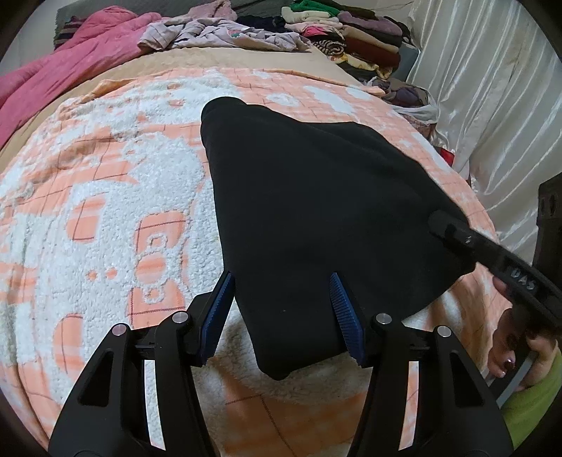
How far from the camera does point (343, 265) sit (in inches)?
5.03

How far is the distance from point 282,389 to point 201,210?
0.161 m

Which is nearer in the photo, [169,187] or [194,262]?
[194,262]

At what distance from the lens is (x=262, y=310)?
4.32 inches

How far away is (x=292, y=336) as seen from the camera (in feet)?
0.336

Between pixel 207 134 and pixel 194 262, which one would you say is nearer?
pixel 194 262

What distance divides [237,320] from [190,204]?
11.2 cm

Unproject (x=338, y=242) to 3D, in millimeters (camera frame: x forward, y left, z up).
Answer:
(133, -36, -12)

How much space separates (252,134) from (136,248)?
13.8 cm

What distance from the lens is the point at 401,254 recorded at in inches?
5.69

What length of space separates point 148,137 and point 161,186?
0.097 meters

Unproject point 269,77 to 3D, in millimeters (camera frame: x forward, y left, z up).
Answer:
(430, 27, 349)

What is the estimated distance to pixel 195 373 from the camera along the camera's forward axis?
109 millimetres

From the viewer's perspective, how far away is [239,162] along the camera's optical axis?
0.156m

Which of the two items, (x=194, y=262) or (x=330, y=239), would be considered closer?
(x=330, y=239)

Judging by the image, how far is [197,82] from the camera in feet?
1.095

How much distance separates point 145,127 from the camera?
9.14 inches

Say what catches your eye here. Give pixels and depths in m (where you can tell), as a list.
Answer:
- pink quilt (70,60)
- peach-and-white blanket (105,211): 0.160 m
- black garment (309,211): 0.140 m
